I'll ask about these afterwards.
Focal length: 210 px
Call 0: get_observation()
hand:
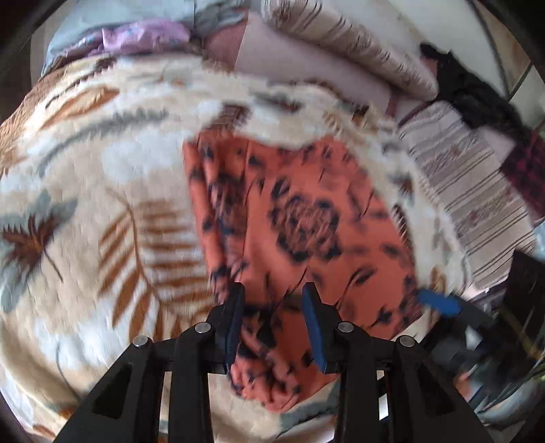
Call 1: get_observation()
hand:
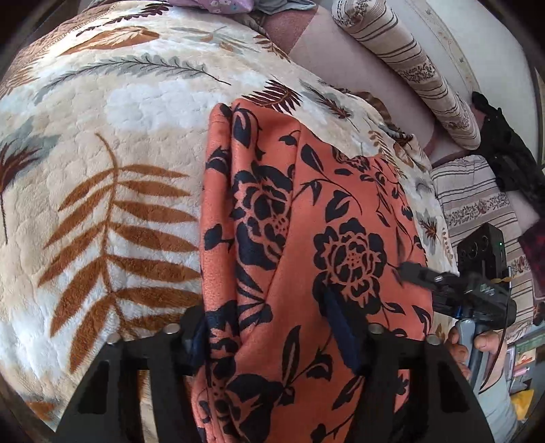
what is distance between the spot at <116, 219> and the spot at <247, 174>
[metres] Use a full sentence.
Going straight from the spot at <116, 219> to the spot at <247, 174> covers 0.078 m.

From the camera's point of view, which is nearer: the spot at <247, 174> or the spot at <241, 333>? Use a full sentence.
For the spot at <247, 174> versus the spot at <241, 333>, closer to the camera is the spot at <241, 333>.

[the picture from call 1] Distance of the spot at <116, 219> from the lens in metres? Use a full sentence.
In camera coordinates, the spot at <116, 219> has a depth of 0.093 m.

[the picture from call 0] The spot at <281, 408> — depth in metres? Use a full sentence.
The distance between the lens and the spot at <281, 408> is 0.107 m.

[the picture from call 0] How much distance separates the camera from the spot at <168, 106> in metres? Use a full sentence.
The depth of the spot at <168, 106> is 0.256 m.

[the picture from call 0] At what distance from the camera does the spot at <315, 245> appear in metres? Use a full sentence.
The range from the camera to the spot at <315, 245> is 0.173 m.

